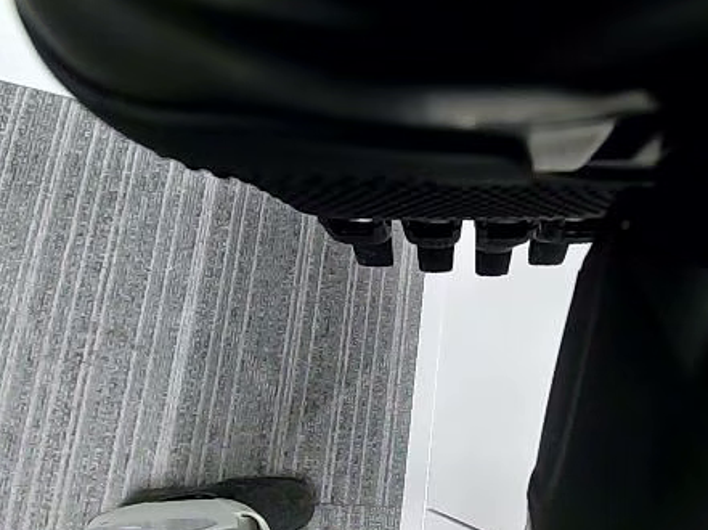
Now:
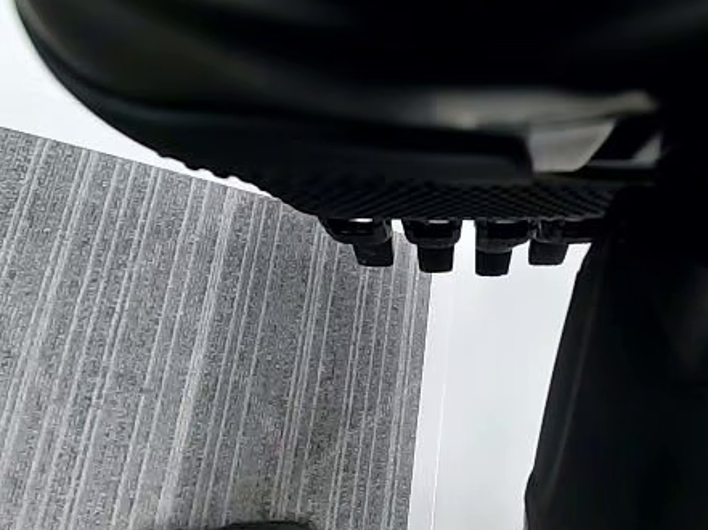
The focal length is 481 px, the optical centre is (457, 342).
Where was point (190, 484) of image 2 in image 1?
[185, 439]
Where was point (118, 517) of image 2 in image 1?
[114, 472]
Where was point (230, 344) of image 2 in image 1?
[221, 300]
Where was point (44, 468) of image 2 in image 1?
[38, 423]
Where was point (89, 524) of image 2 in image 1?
[85, 478]
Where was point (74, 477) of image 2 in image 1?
[69, 433]
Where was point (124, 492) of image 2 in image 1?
[119, 447]
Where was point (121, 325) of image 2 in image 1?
[109, 280]
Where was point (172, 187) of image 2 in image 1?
hidden
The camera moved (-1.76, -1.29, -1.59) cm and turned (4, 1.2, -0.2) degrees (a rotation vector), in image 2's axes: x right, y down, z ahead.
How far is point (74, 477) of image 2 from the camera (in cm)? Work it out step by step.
In image 1: (69, 433)
Lens distortion: small
Without the rotation = (69, 433) rotated by (-4, -1.2, 0.2) degrees = (45, 469)
Parallax in x = 45 - 74 = -29 px
Pixels from centre = 45 - 457 = -412 px
Depth = (focal length * move right - pixels from centre * move ahead) / parallax = (481 * (-1.76) - (-412) * (-1.59)) / (-29) = (-846.56 - 655.08) / (-29) = -1501.64 / (-29) = 51.8 cm
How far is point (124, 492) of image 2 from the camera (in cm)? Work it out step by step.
In image 1: (119, 447)
Lens distortion: small
Without the rotation = (119, 447) rotated by (-4, -1.2, 0.2) degrees = (97, 483)
Parallax in x = 97 - 124 = -27 px
Pixels from centre = 97 - 457 = -360 px
Depth = (focal length * move right - pixels from centre * move ahead) / parallax = (481 * (-1.76) - (-360) * (-1.59)) / (-27) = (-846.56 - 572.4) / (-27) = -1418.96 / (-27) = 52.6 cm
